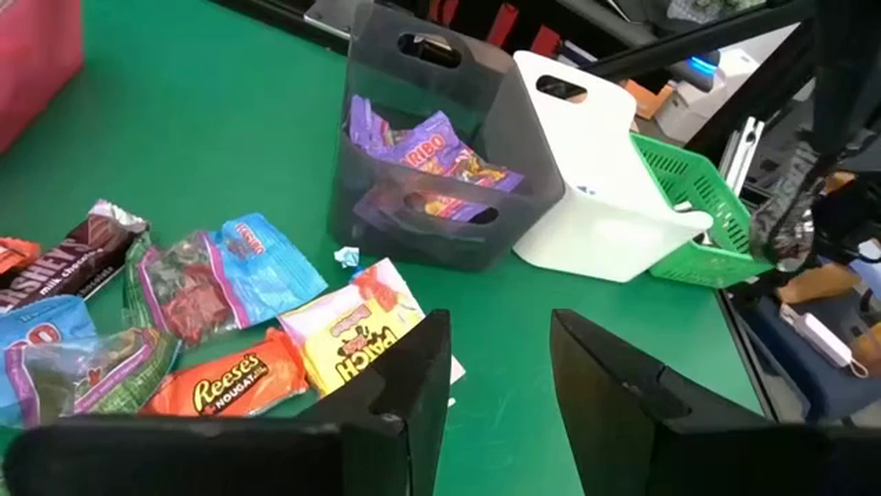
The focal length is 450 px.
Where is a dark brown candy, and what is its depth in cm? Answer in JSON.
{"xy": [75, 267], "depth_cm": 20.3}
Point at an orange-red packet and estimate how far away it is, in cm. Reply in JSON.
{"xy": [234, 386], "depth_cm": 19.4}
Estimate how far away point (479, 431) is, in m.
0.244
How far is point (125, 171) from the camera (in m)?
0.263
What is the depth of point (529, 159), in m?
0.318
